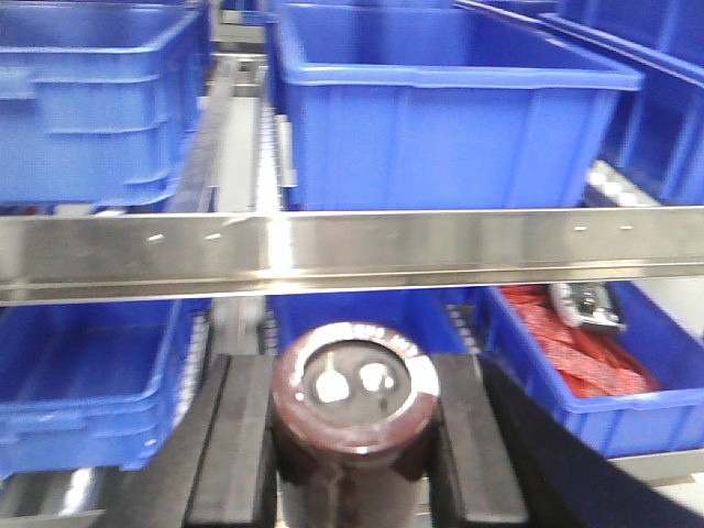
Q1. Give me the direct distance from the shelf at (352, 251) to the blue bin at (440, 122). Measure in centimetres. No need to be exact. Answer in JSON.
A1. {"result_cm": 16}

Q2. Give me the direct distance from the cylindrical capacitor at (354, 402) to the spot at pixel (431, 53). Measure in centimetres. No need to be exact. Answer in JSON.
A2. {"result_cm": 95}

Q3. Give me the direct distance from the spot at pixel (217, 216) to the spot at pixel (343, 200). Measure in centimetres. No need to be exact. Answer in JSON.
A3. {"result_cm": 14}

Q4. Give me the direct distance from the spot at pixel (494, 113) to the spot at pixel (345, 502). Measure in centimetres. No need to be exact. Answer in JSON.
A4. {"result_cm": 54}

